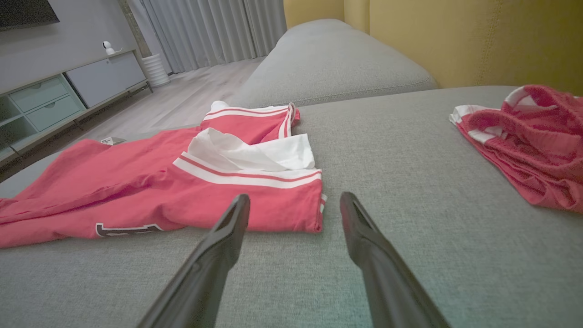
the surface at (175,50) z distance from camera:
130.9 inches
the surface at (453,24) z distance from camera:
18.8 inches
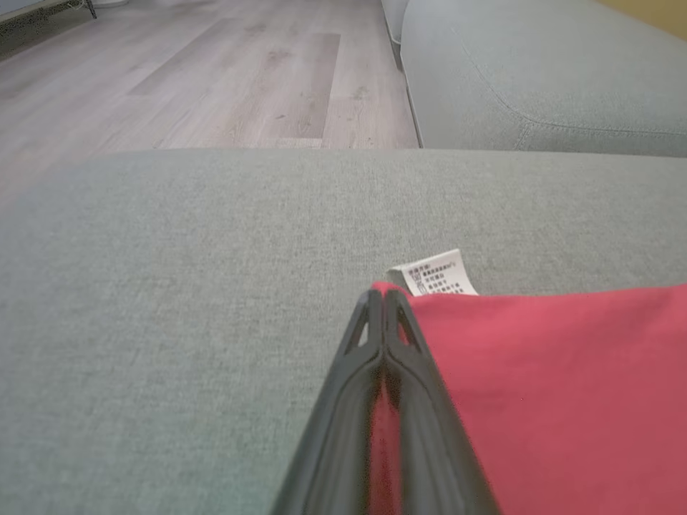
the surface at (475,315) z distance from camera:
5.7 inches
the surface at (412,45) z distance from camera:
39.8 inches
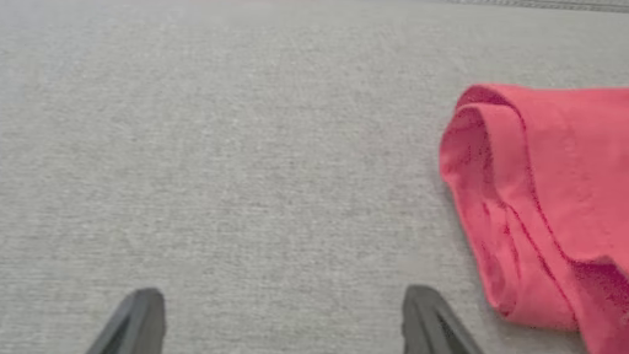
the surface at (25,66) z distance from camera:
11.3 inches
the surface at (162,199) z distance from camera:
7.9 inches
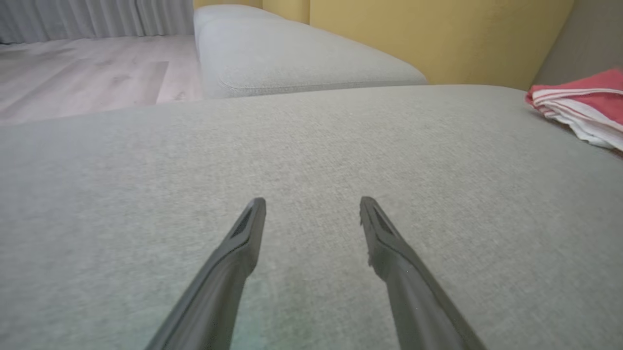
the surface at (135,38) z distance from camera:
99.3 inches
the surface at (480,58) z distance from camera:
22.2 inches
